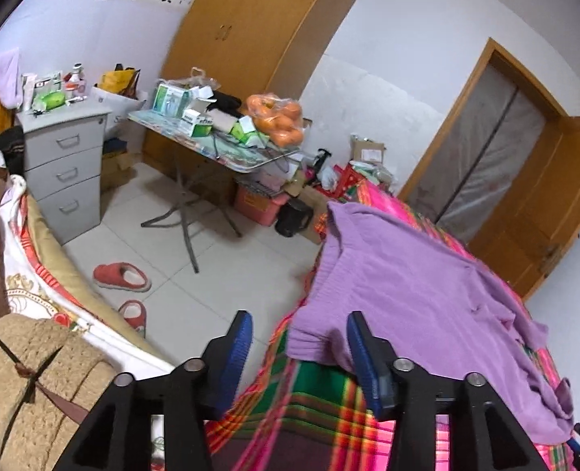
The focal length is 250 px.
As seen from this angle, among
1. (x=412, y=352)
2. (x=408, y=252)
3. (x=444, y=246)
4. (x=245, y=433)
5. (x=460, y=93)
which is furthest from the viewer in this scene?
(x=460, y=93)

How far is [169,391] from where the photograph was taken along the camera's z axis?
59mm

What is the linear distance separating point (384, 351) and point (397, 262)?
0.237 meters

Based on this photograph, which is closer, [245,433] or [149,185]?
[245,433]

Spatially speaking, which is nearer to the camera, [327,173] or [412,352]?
[412,352]

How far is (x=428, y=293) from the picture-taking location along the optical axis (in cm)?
25.7

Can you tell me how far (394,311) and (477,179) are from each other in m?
2.071

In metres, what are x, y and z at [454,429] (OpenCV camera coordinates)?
(0.052, 0.061, 0.049)

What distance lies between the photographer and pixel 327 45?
1365 millimetres

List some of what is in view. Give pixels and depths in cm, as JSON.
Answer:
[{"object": "cluttered folding table", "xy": [223, 143], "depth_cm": 80.0}, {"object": "red slippers", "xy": [121, 277], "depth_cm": 78.4}, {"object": "fuzzy lilac knitted sweater", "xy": [417, 297], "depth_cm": 23.9}]

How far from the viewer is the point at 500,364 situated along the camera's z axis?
19.9cm

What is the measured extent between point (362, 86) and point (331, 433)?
181.0 centimetres

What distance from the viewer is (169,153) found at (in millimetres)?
1497

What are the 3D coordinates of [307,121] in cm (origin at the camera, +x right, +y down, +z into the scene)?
(11.2, -80.2, 162.9)

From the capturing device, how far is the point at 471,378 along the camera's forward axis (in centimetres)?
5.7

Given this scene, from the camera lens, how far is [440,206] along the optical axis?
1.806 meters

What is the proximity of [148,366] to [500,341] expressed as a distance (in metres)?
0.555

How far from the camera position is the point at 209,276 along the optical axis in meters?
1.078
